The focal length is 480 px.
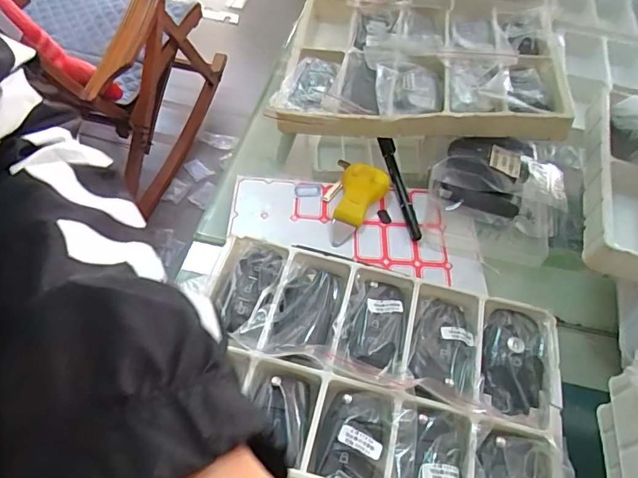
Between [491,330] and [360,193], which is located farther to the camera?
[360,193]

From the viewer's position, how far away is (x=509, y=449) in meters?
0.280

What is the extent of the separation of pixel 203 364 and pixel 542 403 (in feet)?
0.774

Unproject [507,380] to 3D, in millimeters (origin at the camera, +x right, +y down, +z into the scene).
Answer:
(120, 90, 307)

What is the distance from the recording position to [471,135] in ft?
1.316

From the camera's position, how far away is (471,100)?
1.314 ft

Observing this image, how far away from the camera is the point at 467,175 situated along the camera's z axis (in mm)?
388

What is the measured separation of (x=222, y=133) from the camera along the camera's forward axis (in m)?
1.714

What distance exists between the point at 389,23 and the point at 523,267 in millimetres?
275

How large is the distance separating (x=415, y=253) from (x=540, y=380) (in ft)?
0.419

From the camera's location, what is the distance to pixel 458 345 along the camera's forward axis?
1.034 ft

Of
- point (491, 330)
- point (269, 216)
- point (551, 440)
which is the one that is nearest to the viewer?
point (551, 440)

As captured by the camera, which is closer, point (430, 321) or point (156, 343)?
point (156, 343)

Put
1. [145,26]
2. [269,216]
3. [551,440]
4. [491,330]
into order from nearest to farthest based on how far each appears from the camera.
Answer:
[551,440], [491,330], [269,216], [145,26]

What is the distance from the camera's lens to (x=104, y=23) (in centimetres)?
137.6

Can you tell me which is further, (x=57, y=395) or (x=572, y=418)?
(x=572, y=418)

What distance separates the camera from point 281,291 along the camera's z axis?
0.332m

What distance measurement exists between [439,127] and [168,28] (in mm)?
1185

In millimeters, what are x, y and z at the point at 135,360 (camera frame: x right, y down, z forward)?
(-52, 35, 137)

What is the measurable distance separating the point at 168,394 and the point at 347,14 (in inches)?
18.14

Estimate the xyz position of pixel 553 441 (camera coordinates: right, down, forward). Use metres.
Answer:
(0.137, 0.118, 0.283)

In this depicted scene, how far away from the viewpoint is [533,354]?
306 millimetres
